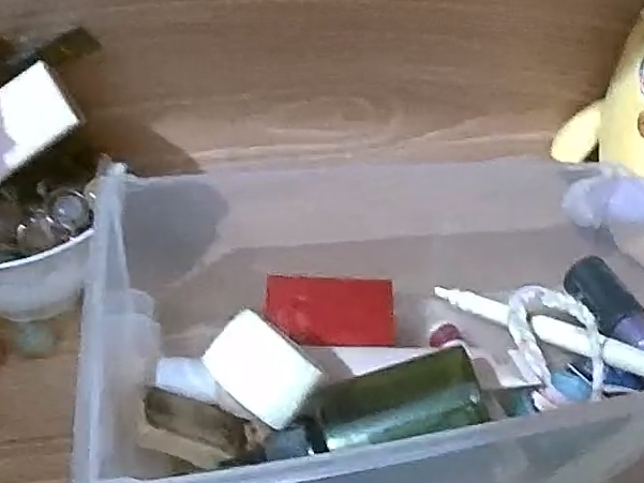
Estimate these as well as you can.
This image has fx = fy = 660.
Question: Which side of the dark green bottle at column 431, row 393 needs a block so the white sponge block at column 252, row 359 can't slide sideways into it, right or left, from the camera's view?
a: left b: right
Answer: a

Question: Drag the dark green bottle at column 431, row 393 horizontally toward the nearest side edge of the frame. Which of its sides is at the front, left or right?
a: left b: right
Answer: b

